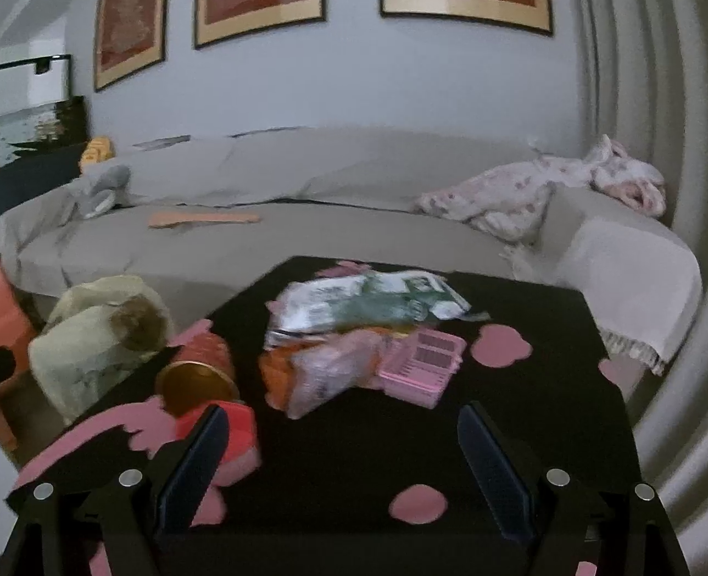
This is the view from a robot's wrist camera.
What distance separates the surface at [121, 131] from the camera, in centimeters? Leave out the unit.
157.1
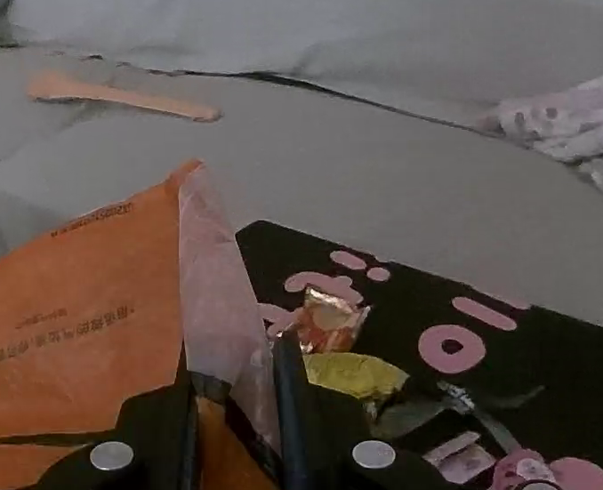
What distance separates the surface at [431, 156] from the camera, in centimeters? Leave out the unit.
84.0
